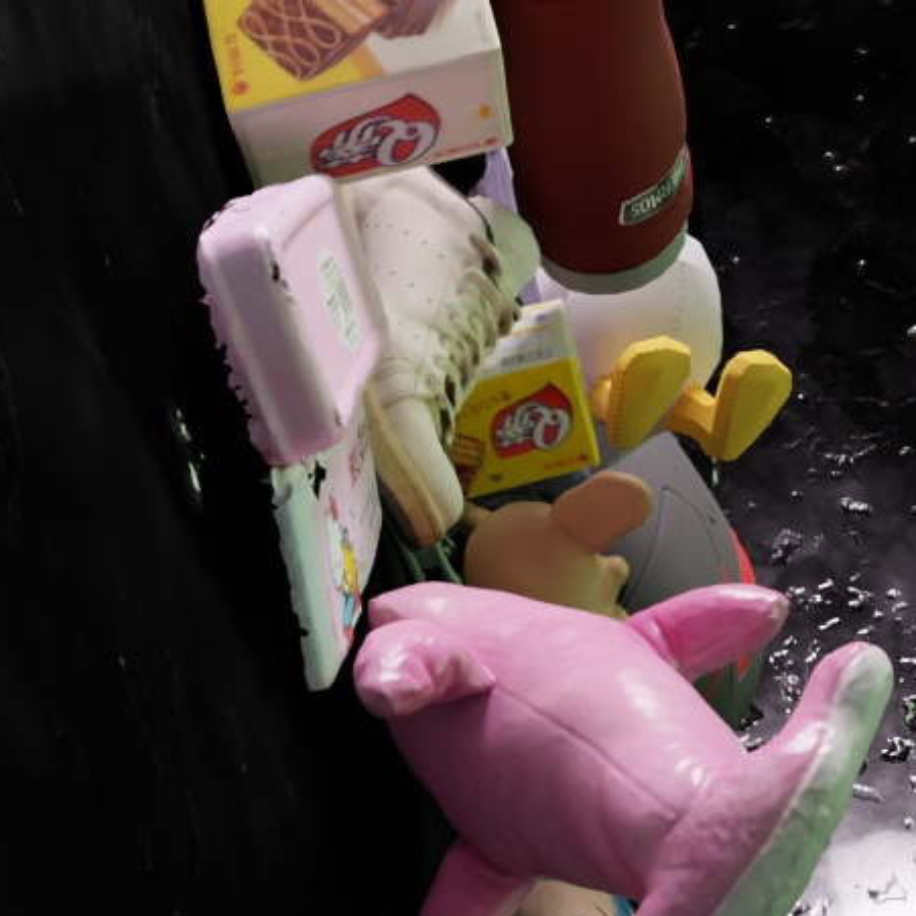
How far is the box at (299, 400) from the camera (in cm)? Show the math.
Opposite edges: (224, 204), (345, 660)
Real size ~ 16.6 cm
Size in pixels = sqrt((345 - 224)**2 + (660 - 204)**2) = 472 px
Focal length ~ 1860 px
Distance from the camera = focal length * real size / size in pixels = 1860 * 16.6 / 472 = 65.4 cm
